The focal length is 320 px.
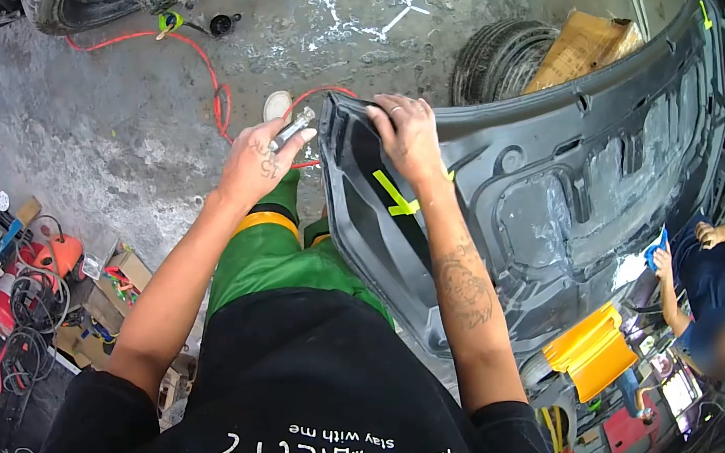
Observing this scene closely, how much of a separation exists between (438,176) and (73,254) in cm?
188.5

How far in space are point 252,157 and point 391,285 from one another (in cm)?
38.7

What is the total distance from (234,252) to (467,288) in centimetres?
39.1

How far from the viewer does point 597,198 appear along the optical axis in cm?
69.1

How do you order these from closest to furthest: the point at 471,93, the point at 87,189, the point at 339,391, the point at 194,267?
the point at 339,391 → the point at 194,267 → the point at 471,93 → the point at 87,189

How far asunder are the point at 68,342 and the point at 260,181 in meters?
2.327

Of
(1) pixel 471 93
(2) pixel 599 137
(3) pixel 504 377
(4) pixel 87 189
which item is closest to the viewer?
(3) pixel 504 377

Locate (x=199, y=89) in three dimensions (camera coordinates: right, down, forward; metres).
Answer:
(-0.620, -0.549, 1.027)

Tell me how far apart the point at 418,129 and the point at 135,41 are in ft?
3.938

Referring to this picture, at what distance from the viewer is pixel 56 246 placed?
3.684 feet

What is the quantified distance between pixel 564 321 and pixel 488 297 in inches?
32.23

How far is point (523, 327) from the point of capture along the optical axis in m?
0.844

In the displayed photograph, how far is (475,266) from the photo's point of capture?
0.369 m

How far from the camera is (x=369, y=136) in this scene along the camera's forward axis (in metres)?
0.467

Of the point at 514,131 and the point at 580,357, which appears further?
the point at 580,357

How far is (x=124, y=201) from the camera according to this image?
122.4 cm

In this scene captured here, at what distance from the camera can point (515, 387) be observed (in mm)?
278

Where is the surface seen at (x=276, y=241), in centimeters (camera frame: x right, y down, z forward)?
(-15.9, 2.7, 56.7)

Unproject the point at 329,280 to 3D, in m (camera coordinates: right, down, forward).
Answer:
(-0.055, 0.091, 0.519)

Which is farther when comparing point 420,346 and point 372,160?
point 420,346

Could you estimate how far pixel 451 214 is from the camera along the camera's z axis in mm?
396

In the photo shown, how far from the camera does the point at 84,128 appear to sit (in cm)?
96.7

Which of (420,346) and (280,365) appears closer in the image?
(280,365)
